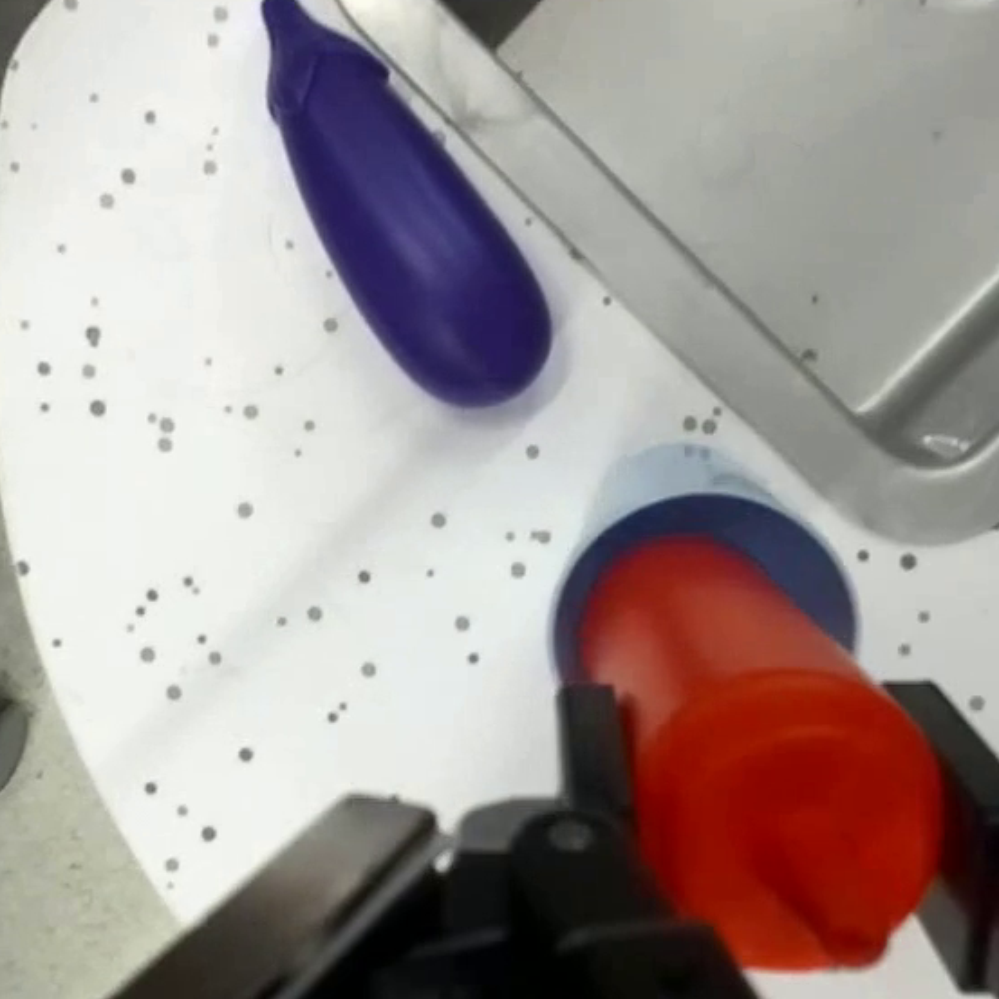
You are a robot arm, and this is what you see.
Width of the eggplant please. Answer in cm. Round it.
approximately 3 cm
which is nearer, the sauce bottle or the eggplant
the sauce bottle
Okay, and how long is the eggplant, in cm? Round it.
approximately 8 cm
